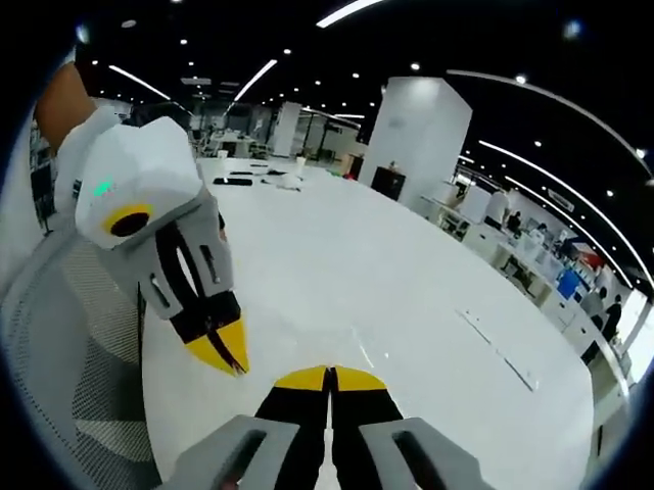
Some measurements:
Question: From this vantage point, how far off is point 278,168 in metres? No need to be exact.
Answer: Somewhere near 1.20 meters.

Question: How much farther than point 343,245 is point 370,231 from the camera in metres? No need to be exact.
Answer: Depth difference is 0.14 meters.

Question: If you stretched a string from point 187,181 straight to point 160,329, how long would it be in metres? No need to be exact.
Answer: Around 0.23 meters, point to point.

Question: distance camera point 228,116
Measure in metres. No need to be exact.
Answer: Depth: 4.40 meters.

Question: What's the camera depth reading for point 205,405 in metres? No need to be exact.
Answer: The camera is 0.16 meters from point 205,405.

Question: camera distance: point 187,181 less than point 160,329?
Answer: Yes

Question: Measure the straight-line distance from point 343,245 to point 278,168. Measure in metres. No need to be exact.
Answer: Somewhere around 0.91 meters.

